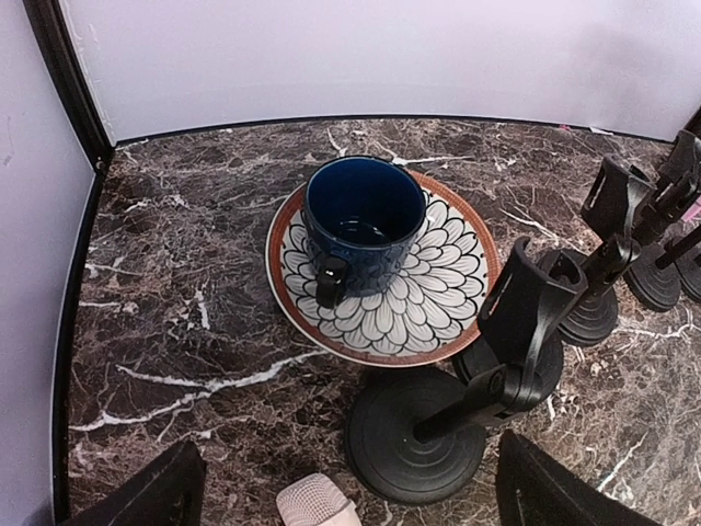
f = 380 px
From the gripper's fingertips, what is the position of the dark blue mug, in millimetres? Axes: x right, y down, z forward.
(18, -99, 242)
